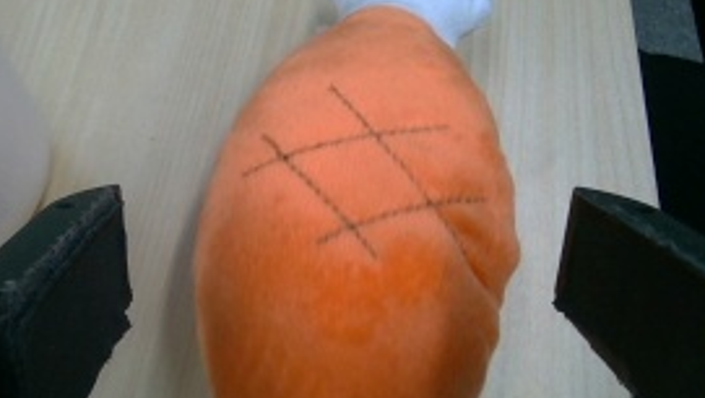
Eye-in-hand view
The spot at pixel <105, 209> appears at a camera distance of 8 centimetres.
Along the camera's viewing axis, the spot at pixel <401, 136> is 13 centimetres out.
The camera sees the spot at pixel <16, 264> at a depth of 7 centimetres.
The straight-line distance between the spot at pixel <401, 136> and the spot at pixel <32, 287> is 9 centimetres.
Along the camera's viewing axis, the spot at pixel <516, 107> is 20 centimetres out.
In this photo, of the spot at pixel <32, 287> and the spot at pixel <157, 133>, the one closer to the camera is the spot at pixel <32, 287>.
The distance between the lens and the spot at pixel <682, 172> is 31 centimetres.
